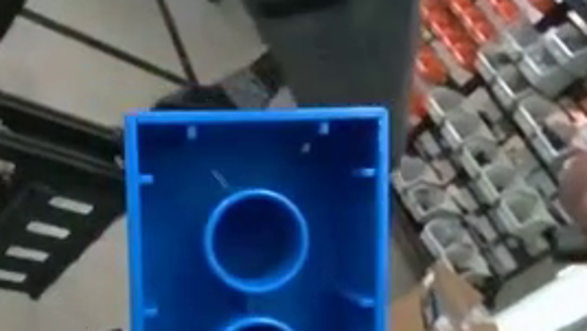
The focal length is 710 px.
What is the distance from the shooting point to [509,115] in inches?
136.45

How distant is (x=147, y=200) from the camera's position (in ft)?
0.321

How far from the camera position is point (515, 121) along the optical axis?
11.310 feet

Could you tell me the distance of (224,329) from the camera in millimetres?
92

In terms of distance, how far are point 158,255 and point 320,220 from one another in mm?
23

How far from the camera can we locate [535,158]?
3.378 m

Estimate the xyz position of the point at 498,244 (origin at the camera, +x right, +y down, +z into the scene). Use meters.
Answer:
(0.886, 0.358, 3.284)

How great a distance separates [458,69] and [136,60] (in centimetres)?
163.0

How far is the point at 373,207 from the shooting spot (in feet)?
0.318

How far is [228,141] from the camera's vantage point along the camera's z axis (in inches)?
3.95

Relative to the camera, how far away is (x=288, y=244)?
0.099 m

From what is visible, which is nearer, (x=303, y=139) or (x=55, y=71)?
(x=303, y=139)

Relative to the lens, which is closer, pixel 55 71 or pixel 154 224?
pixel 154 224

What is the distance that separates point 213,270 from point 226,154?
1.6 centimetres

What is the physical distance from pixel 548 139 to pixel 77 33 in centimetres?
206.2

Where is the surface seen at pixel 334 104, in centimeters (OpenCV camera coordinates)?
(0.7, -1.1, 13.7)

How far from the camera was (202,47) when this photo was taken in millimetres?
3311

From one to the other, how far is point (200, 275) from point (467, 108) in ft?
11.725

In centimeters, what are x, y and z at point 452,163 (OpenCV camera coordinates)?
(73.3, 0.2, 354.5)

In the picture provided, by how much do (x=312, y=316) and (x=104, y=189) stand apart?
2.078 ft
